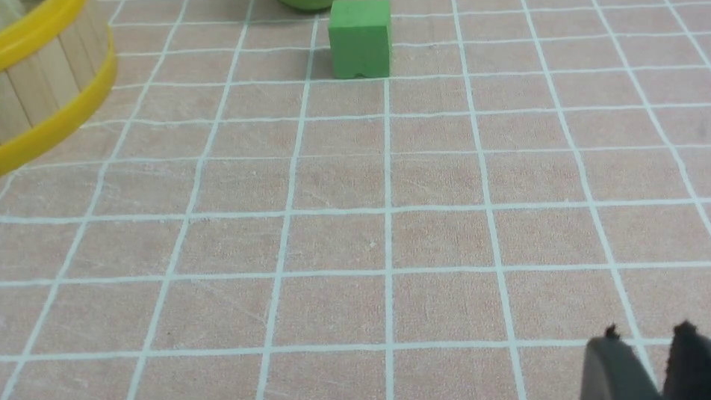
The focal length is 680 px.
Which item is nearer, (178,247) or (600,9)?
(178,247)

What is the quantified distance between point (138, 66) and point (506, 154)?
243 mm

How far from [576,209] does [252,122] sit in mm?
185

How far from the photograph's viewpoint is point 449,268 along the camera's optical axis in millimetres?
300

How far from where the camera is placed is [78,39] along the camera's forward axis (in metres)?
0.39

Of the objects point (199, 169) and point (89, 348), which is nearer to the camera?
point (89, 348)

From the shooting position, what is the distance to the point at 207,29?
478 mm

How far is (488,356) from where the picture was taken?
264 millimetres

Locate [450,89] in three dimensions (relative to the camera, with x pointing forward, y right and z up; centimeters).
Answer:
(40.6, 5.7, 6.6)

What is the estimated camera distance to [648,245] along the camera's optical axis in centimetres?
30.3

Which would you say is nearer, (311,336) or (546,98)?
(311,336)

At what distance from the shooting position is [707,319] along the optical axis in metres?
0.27

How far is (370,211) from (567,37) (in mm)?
206

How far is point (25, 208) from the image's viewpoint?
0.35 m

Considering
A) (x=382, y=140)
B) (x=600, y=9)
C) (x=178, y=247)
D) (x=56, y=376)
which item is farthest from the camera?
(x=600, y=9)

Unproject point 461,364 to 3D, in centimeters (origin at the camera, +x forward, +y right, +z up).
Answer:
(26.2, 4.2, -6.4)

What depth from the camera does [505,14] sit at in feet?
1.54

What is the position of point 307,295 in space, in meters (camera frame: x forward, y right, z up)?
(0.293, -0.021, -0.041)

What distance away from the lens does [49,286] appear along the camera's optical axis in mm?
306

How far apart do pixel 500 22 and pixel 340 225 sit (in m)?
0.22

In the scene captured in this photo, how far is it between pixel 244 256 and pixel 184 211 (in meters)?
0.05

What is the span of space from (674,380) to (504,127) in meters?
0.28

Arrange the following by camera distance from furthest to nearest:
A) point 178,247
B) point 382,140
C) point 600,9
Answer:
point 600,9 > point 382,140 > point 178,247
